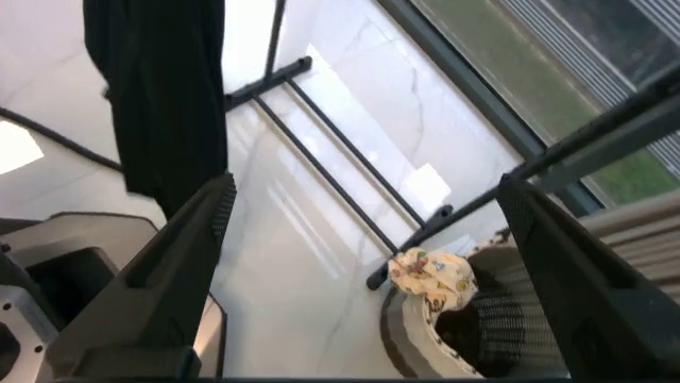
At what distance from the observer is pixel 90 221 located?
2.040 feet

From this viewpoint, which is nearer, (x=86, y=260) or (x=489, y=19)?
(x=86, y=260)

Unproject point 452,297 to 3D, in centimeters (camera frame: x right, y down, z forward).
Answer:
(18.3, 16.8, 55.7)

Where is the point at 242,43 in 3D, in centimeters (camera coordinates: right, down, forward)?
(-34.0, -53.0, 120.6)

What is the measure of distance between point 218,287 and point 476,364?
2.421 feet

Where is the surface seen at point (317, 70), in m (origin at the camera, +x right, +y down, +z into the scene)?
(-0.080, -0.446, 1.250)

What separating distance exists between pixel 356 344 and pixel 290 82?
84.8 cm

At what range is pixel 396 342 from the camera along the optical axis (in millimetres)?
798

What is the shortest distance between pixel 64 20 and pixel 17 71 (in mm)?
203

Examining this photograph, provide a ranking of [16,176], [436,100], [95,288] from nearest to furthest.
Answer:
1. [95,288]
2. [16,176]
3. [436,100]

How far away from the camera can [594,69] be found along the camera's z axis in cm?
111.9

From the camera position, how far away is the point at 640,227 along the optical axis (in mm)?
1011

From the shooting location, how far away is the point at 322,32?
1331 millimetres

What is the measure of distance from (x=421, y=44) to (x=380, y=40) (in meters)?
0.177

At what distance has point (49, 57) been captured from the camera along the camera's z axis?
0.882 m

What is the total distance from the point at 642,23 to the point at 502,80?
0.441 meters

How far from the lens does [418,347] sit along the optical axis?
0.665 m

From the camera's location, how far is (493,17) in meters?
1.259

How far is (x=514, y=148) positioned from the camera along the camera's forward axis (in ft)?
4.503

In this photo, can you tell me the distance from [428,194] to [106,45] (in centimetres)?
101.9

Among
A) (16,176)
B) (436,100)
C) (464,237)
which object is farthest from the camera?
(436,100)

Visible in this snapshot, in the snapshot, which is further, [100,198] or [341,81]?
[341,81]

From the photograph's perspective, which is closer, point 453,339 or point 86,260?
point 86,260
